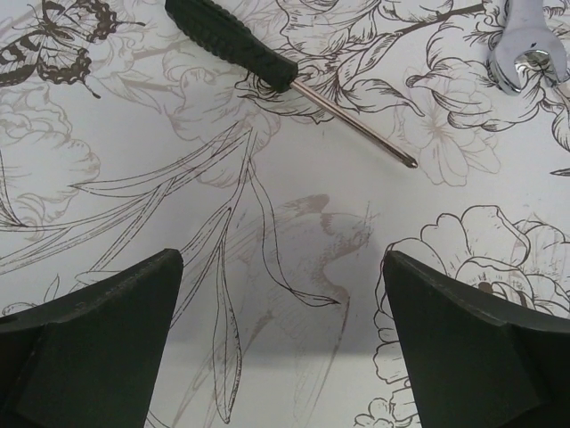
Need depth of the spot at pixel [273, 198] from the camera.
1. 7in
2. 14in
1
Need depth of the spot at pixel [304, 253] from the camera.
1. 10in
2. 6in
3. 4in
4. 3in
2
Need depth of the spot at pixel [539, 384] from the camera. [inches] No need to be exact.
2in
